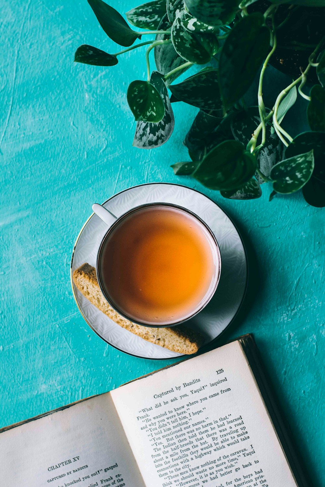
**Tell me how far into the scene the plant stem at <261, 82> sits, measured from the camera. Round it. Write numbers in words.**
Thirty-seven centimetres

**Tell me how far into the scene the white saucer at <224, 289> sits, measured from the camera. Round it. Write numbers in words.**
Forty-seven centimetres

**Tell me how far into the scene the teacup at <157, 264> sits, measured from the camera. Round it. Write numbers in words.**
Forty-six centimetres

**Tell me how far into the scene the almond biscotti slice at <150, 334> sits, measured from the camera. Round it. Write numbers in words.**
Forty-seven centimetres

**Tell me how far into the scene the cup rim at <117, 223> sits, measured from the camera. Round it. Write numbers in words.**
Forty-four centimetres

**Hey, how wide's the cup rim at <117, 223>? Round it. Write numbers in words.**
Ten centimetres

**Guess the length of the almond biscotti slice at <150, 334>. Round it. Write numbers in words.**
Twelve centimetres

